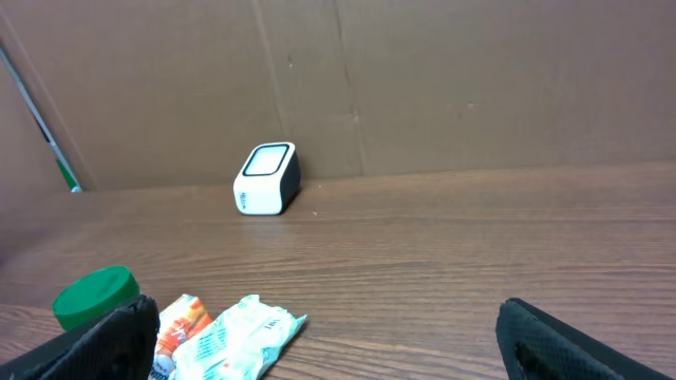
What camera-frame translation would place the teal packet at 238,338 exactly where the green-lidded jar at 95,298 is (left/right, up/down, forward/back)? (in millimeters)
Left: 127 millimetres, up: 38 millimetres, back: 5 millimetres.
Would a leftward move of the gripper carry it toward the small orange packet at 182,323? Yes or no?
Yes.
